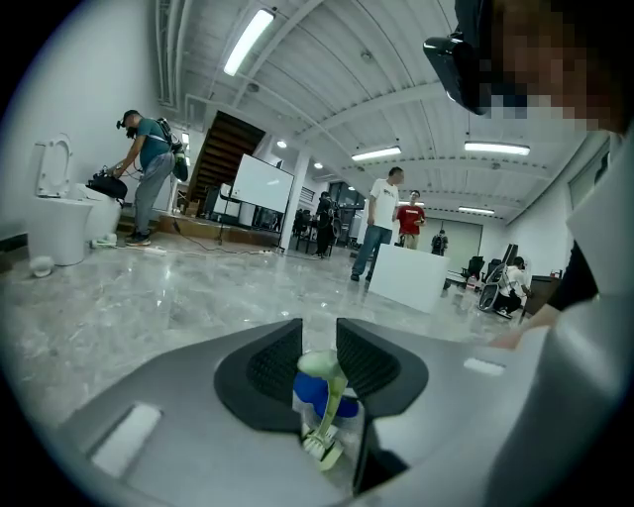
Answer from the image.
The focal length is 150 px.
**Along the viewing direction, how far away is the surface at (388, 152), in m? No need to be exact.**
About 2.55m

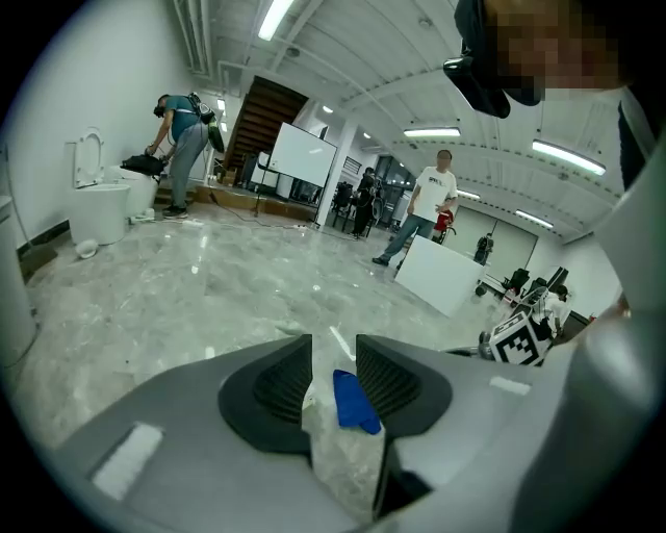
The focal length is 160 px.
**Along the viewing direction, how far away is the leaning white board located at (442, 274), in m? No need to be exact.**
About 1.30m

